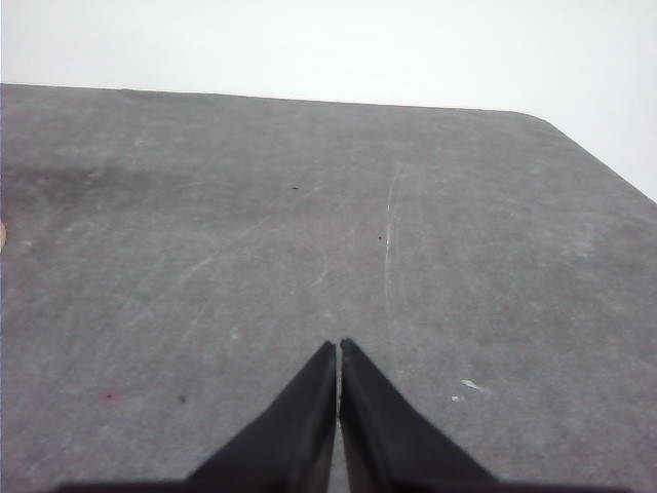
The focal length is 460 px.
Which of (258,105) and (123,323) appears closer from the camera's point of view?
(123,323)

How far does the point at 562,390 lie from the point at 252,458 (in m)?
0.24

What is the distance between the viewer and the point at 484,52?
663 millimetres

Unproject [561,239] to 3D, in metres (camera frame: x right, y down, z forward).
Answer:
(0.196, -0.005, 0.408)

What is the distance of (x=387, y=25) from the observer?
2.091 feet

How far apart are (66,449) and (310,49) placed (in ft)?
1.89

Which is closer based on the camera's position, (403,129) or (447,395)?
(447,395)

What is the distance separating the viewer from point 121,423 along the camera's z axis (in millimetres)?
226

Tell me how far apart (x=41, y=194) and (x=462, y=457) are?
435 millimetres

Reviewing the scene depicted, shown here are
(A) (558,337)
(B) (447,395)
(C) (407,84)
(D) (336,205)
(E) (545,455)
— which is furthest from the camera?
(C) (407,84)

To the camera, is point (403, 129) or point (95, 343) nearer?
point (95, 343)

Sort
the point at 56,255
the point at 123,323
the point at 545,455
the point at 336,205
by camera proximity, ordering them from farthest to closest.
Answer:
1. the point at 336,205
2. the point at 56,255
3. the point at 123,323
4. the point at 545,455

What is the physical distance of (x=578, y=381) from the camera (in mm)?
273

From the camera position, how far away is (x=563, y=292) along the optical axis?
0.34 m

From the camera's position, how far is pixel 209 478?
0.07 metres

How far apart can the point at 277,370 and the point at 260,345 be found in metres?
0.02

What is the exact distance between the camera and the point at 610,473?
8.83 inches

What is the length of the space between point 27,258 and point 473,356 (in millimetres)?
309

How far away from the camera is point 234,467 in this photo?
0.227ft

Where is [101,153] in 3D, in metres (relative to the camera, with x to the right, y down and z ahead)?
(-0.243, -0.094, 0.479)

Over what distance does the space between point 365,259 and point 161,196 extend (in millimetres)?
195

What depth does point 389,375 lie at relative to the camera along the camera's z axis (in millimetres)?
265

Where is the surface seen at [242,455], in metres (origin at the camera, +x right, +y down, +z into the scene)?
(-0.015, 0.033, 0.072)
